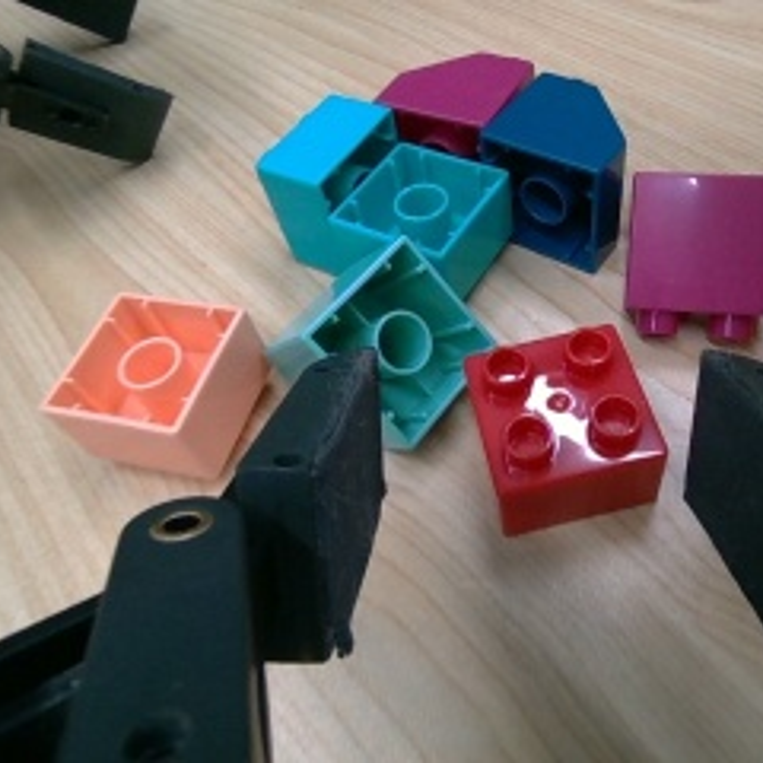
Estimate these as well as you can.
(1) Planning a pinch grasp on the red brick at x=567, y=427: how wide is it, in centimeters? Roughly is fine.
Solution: 3 centimeters
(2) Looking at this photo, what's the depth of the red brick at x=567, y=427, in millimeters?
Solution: 127 millimeters
